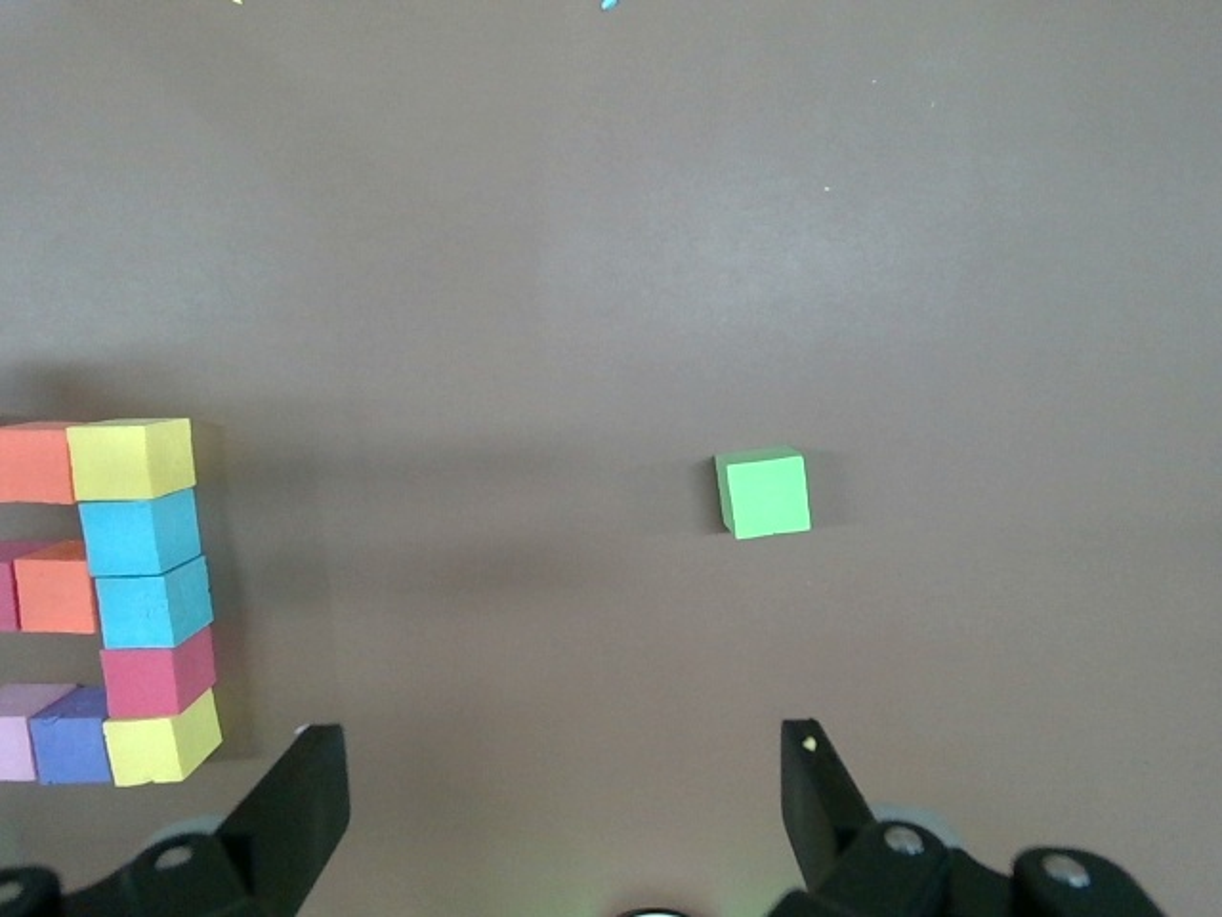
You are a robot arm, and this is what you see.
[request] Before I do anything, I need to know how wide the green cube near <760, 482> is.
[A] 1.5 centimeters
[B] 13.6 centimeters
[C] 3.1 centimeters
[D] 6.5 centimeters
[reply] D
